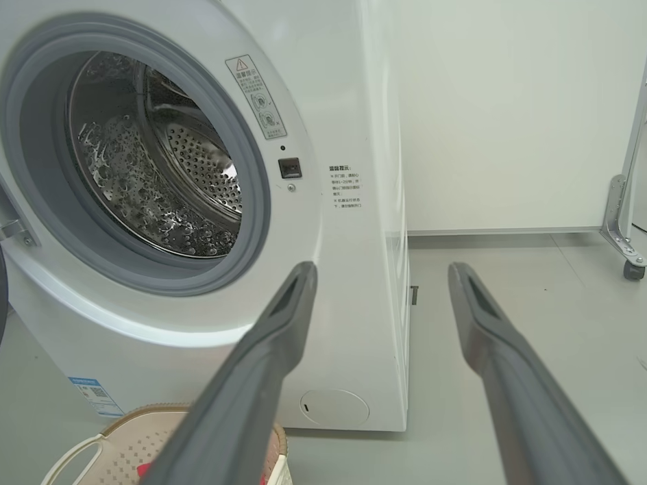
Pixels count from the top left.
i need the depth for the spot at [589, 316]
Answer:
about 0.699 meters
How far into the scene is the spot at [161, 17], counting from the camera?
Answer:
about 0.340 meters
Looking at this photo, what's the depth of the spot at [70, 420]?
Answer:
about 0.715 meters
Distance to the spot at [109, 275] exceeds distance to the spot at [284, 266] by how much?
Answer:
about 0.069 meters
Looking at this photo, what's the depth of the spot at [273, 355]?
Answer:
about 0.077 meters
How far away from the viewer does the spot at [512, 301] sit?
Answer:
about 0.799 meters
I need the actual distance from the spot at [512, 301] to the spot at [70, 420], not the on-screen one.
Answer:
about 1.031 meters
